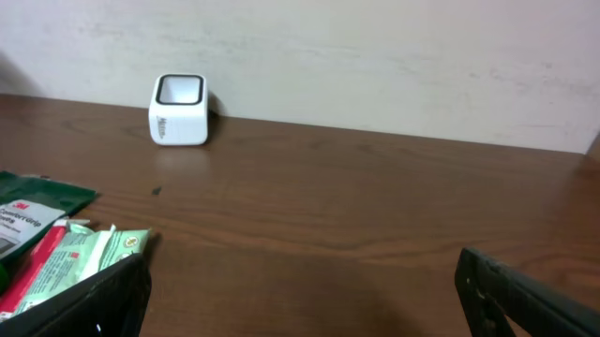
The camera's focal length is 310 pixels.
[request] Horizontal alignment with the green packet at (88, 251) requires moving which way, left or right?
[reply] left
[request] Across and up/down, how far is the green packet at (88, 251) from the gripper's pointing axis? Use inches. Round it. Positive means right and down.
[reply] -7, 4
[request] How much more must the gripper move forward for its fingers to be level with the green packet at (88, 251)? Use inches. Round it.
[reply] 5
